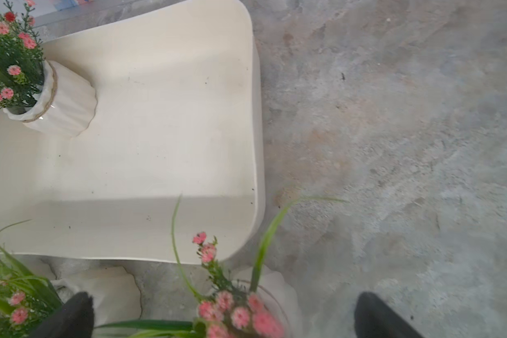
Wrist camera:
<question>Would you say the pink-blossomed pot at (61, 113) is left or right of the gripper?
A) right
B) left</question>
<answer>B)</answer>
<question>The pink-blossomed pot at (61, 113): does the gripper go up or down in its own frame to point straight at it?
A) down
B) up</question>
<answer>A)</answer>
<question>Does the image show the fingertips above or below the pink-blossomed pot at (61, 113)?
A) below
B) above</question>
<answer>A)</answer>
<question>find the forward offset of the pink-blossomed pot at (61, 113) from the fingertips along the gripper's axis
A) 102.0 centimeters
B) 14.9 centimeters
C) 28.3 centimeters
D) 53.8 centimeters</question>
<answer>C)</answer>
